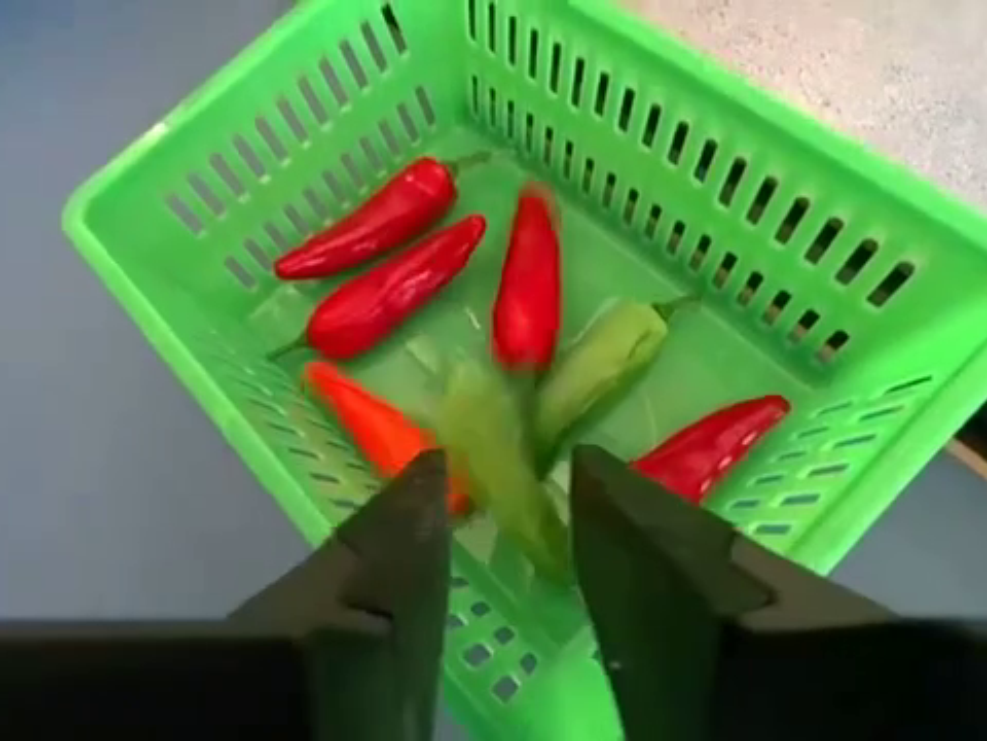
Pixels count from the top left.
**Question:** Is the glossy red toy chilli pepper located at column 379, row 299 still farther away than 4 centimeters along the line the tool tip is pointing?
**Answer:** yes

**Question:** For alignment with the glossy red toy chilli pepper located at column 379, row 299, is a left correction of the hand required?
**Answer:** yes

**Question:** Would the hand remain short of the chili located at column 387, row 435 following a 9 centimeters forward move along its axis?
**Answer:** no

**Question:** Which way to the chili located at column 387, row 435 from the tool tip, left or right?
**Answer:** left

